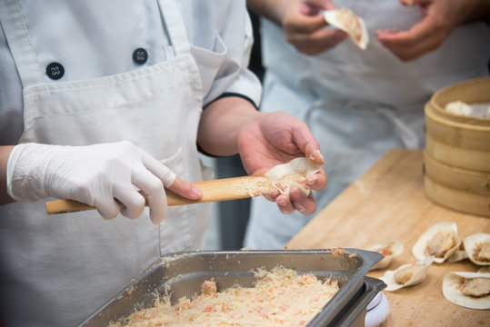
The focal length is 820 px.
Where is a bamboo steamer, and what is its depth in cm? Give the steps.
Position in the image: (458, 150)
Opposite edges: (458, 83), (460, 210)
Span in pixels = sqrt((460 - 458)^2 + (210 - 83)^2) = 127 px
Actual span: about 17.8 cm
Distance from the camera = focal length * actual span / span in pixels = 820 * 17.8 / 127 = 114.9 cm
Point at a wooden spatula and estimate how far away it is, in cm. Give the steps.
Position in the image: (206, 189)
Opposite edges: (46, 209), (270, 183)
Span in pixels = sqrt((270 - 46)^2 + (209 - 183)^2) = 226 px
Actual span: about 25.7 cm
Distance from the camera = focal length * actual span / span in pixels = 820 * 25.7 / 226 = 93.2 cm
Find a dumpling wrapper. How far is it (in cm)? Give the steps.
Position in the image: (292, 175)
Opposite edges: (272, 182), (321, 166)
Span in pixels = sqrt((321 - 272)^2 + (182 - 166)^2) = 52 px
Actual span: about 6.2 cm
Distance from the camera = focal length * actual span / span in pixels = 820 * 6.2 / 52 = 97.8 cm
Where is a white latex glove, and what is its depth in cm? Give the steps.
Position in the image: (91, 177)
Opposite edges: (7, 166), (169, 184)
Span in pixels = sqrt((169 - 7)^2 + (184 - 166)^2) = 163 px
Actual span: about 17.4 cm
Distance from the camera = focal length * actual span / span in pixels = 820 * 17.4 / 163 = 87.5 cm
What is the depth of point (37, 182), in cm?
87.6
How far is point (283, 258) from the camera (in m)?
0.92
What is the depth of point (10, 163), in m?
0.87
